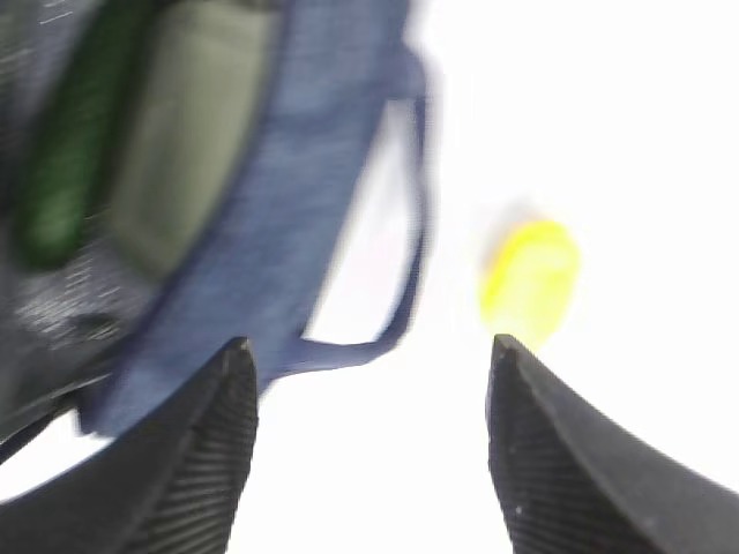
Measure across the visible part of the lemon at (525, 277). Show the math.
True size ≈ 4.8 cm
Endpoints: (491, 260), (570, 300)
Size in the image = √((570 − 491)² + (300 − 260)²) = 89 px
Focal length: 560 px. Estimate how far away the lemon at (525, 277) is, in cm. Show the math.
Depth = focal length × true size ÷ size in the image = 560 × 4.8 ÷ 89 = 30.2 cm
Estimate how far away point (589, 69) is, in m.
0.291
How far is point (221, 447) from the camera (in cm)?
9.4
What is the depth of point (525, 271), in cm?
31.1
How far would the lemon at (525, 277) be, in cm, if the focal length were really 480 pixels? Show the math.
Depth = focal length × true size ÷ size in the image = 480 × 4.8 ÷ 89 = 25.9 cm
